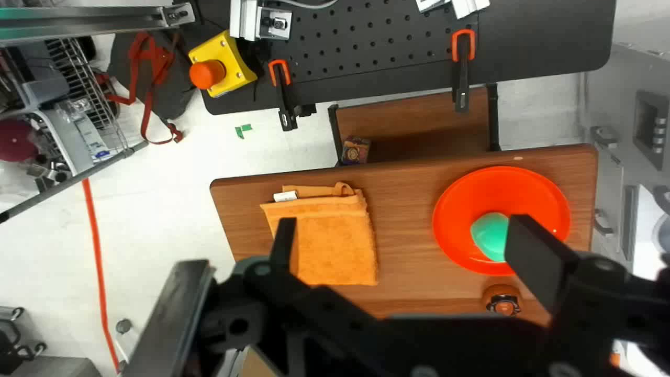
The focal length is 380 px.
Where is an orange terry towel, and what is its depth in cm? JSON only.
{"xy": [333, 261], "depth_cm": 66.1}
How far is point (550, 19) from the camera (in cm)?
48.7
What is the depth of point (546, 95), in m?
1.206
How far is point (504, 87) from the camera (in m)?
1.229
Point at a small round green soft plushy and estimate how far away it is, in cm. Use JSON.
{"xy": [487, 229], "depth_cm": 53.9}
